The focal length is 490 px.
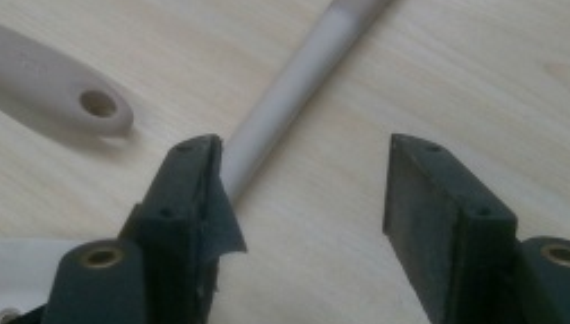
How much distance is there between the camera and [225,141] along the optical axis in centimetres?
17.8

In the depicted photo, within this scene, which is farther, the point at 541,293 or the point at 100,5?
the point at 100,5

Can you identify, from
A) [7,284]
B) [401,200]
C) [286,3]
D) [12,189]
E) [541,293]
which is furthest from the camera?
[286,3]

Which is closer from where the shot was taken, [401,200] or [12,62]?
[401,200]

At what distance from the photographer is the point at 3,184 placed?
164 mm

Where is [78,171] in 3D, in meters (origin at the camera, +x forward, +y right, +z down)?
(0.168, -0.072, 0.003)

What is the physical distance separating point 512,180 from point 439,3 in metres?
0.083

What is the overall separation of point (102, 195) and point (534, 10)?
19.3 cm

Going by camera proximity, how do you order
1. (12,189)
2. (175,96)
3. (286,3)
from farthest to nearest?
1. (286,3)
2. (175,96)
3. (12,189)

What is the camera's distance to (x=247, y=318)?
0.152m

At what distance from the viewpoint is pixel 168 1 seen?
0.204 metres

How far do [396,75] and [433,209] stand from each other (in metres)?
0.120

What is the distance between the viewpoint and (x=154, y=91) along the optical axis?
184 millimetres

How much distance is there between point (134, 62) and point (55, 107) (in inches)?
1.52

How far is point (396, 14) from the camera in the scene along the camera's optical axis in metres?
0.208

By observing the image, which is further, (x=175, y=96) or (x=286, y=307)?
(x=175, y=96)

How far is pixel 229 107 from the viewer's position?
0.184 metres

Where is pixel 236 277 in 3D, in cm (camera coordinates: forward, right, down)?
(15.7, -1.6, 3.6)

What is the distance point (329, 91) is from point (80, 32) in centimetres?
10.3

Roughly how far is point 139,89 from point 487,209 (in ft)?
0.470

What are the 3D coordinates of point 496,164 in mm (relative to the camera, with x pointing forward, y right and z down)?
(181, 76, 1)

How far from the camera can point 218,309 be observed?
0.501 ft

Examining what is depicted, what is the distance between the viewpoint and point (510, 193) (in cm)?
17.7
